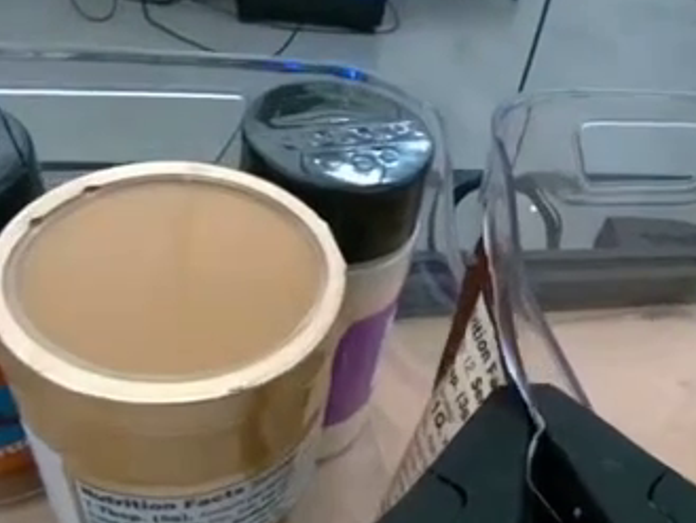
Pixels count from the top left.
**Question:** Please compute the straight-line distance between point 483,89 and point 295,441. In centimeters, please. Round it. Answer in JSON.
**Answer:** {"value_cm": 215}

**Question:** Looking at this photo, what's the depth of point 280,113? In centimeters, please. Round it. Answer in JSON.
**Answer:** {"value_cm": 16}

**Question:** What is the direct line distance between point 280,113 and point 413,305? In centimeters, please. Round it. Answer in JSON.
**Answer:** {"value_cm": 13}

